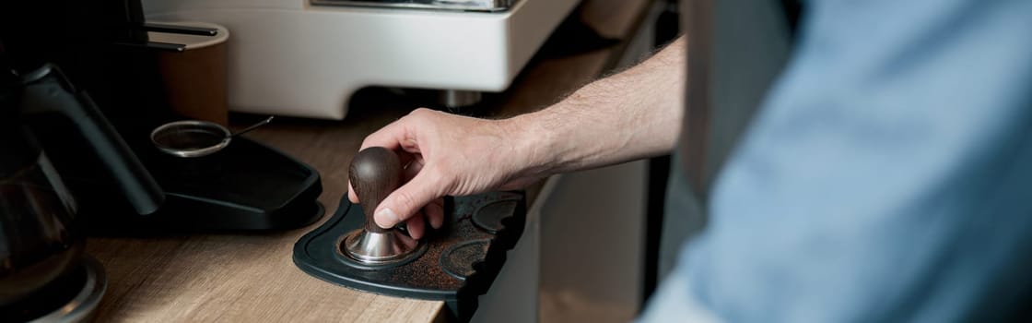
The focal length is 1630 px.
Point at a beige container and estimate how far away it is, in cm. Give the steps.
Location: (196, 71)
Endpoints: (181, 22), (211, 121)
Size in pixels = √((211 - 181)² + (121 - 22)²) = 103 px
Real size ≈ 9.0 cm
Depth = focal length · real size / size in pixels = 1630 · 9.0 / 103 = 142.4 cm
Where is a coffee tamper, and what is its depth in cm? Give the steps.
Location: (369, 194)
Endpoints: (371, 147), (381, 265)
Size in pixels = √((381 - 371)² + (265 - 147)²) = 118 px
Real size ≈ 8.9 cm
Depth = focal length · real size / size in pixels = 1630 · 8.9 / 118 = 122.9 cm
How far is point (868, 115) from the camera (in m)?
0.793
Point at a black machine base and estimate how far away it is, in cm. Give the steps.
Location: (214, 193)
Endpoints: (82, 205), (321, 185)
Size in pixels = √((321 - 82)² + (205 - 185)²) = 240 px
Real size ≈ 18.9 cm
Depth = focal length · real size / size in pixels = 1630 · 18.9 / 240 = 128.4 cm
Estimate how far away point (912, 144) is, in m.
0.794
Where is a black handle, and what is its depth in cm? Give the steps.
Location: (94, 133)
Endpoints: (32, 71), (160, 205)
Size in pixels = √((160 - 32)² + (205 - 71)²) = 185 px
Real size ≈ 13.1 cm
Depth = focal length · real size / size in pixels = 1630 · 13.1 / 185 = 115.4 cm
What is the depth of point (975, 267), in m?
0.824
